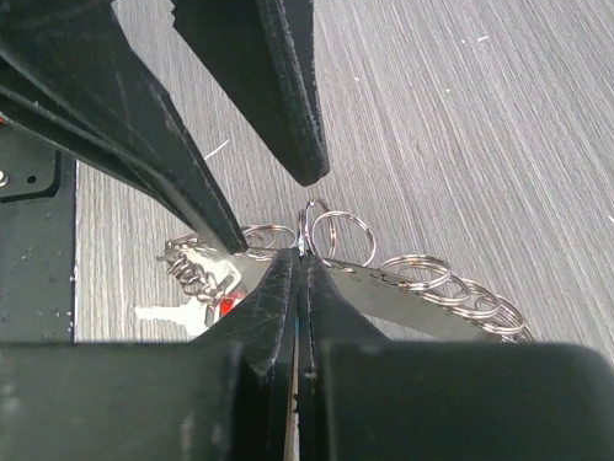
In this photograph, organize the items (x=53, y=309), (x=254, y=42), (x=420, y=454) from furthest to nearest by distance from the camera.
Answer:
1. (x=53, y=309)
2. (x=254, y=42)
3. (x=420, y=454)

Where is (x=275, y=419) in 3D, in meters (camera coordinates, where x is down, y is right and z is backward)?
(0.021, -0.004, -0.056)

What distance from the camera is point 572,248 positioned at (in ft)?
1.069

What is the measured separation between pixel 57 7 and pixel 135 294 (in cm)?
25.3

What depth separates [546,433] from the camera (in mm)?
31

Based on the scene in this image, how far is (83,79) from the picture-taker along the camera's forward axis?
8.4 centimetres

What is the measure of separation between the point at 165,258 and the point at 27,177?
118mm

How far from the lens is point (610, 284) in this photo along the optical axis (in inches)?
12.48

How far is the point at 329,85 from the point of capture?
0.373 metres

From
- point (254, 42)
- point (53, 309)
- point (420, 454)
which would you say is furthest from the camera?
point (53, 309)

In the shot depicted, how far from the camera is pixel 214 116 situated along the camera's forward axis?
1.176ft

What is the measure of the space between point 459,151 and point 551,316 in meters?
0.129

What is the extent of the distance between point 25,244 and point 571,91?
0.420 metres

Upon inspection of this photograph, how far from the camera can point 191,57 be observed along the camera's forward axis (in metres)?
0.380

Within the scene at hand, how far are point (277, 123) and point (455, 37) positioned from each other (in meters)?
0.317

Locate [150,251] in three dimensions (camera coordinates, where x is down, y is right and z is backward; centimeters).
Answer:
(1.3, -10.2, -31.6)

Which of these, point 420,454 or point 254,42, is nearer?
point 420,454

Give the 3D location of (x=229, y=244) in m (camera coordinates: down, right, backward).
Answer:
(0.004, -0.022, -0.137)

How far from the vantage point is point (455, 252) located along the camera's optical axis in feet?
1.056

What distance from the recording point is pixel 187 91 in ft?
1.204

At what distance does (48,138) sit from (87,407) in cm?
11.8

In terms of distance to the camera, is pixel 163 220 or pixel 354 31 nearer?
pixel 163 220
